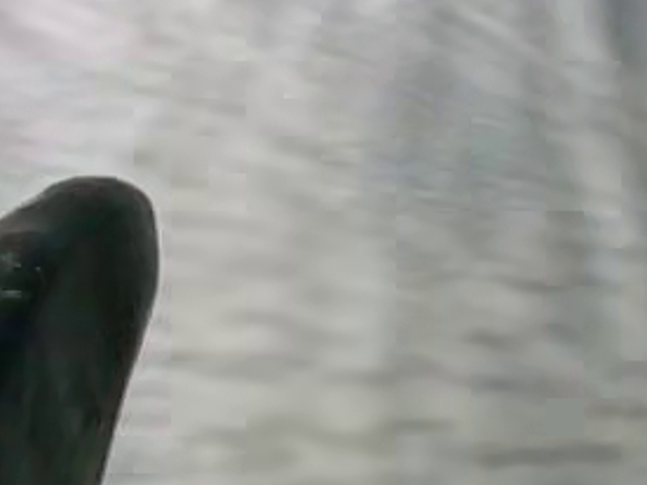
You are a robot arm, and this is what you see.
the point at (x=317, y=340) distance from lens: 9.1 in
camera depth of the point at (x=566, y=436): 8.6 in
the point at (x=94, y=474) depth from viewpoint: 3.6 in
camera depth of the point at (x=528, y=118): 11.7 in
